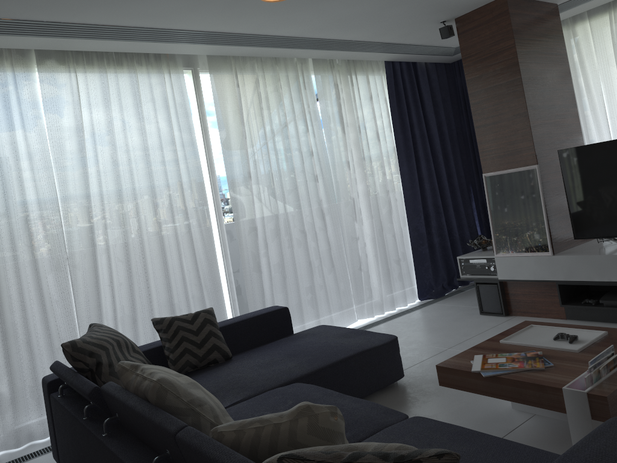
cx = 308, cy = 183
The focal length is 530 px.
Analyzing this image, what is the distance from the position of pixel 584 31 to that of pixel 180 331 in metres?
4.61

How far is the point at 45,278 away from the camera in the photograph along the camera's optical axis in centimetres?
358

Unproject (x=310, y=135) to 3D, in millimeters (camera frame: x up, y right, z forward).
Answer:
(444, 14, 4918)

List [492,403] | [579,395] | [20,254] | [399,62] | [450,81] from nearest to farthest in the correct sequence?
[579,395] < [492,403] < [20,254] < [399,62] < [450,81]

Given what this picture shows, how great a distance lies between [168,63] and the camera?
13.9ft

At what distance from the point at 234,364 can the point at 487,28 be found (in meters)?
3.21

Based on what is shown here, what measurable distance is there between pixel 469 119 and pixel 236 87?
119 inches

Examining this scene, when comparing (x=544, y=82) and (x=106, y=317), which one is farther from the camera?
(x=544, y=82)

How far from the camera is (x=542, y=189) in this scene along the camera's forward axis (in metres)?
4.09

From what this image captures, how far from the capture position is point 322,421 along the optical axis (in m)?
1.50

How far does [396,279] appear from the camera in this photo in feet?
17.7

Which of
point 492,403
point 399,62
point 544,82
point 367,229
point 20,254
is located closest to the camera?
point 492,403

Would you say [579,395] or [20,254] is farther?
[20,254]

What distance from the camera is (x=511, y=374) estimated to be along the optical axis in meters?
2.30

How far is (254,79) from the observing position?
15.2ft

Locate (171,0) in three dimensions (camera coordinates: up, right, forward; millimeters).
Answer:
(1100, -822, 3190)

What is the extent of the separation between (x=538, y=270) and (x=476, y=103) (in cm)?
145

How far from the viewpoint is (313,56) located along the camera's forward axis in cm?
499

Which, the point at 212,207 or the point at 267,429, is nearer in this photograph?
the point at 267,429

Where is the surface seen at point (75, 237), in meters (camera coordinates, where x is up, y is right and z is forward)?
(-0.38, -1.63, 3.72)

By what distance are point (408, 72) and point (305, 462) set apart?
5180 millimetres

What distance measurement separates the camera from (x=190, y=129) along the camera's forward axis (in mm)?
4304

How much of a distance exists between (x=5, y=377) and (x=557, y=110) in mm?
4477
